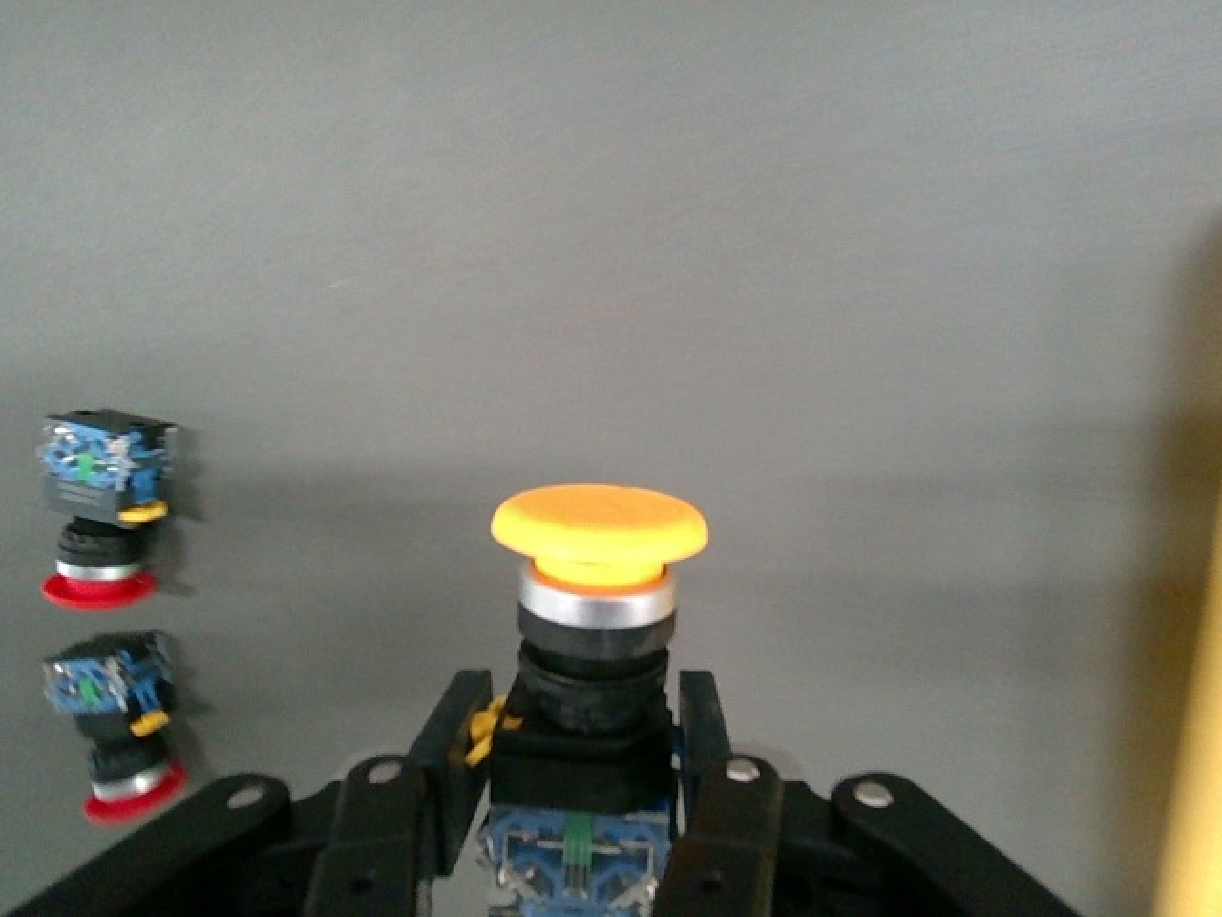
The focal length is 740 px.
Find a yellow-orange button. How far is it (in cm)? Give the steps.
Location: (604, 535)
Edge pixels: (491, 524), (704, 546)
Size in the image = √((704 - 491)² + (546 - 524)²) = 214 px
Actual size ≈ 4.0 cm
Distance = focal length · actual size / size in the image = 740 · 4.0 / 214 = 13.8 cm
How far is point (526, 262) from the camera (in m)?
0.279
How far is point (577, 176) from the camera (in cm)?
27.0
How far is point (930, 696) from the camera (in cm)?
30.3
